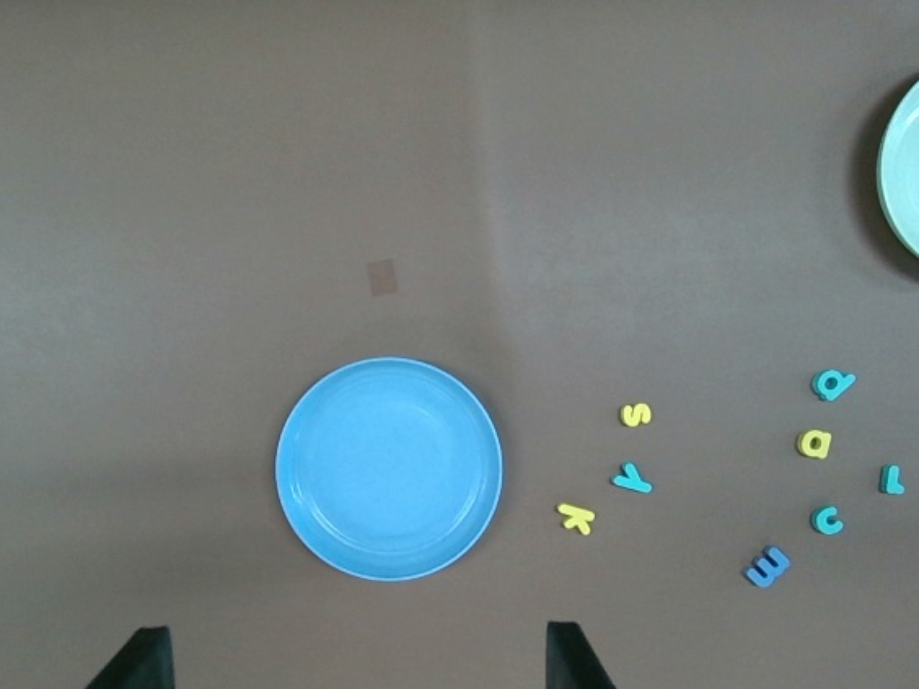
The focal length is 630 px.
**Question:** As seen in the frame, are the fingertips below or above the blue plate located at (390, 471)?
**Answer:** below

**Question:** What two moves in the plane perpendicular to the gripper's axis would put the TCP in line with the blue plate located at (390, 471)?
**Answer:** 0.1 in to the left and 1.5 in down

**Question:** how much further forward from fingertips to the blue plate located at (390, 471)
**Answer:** 15.8 in

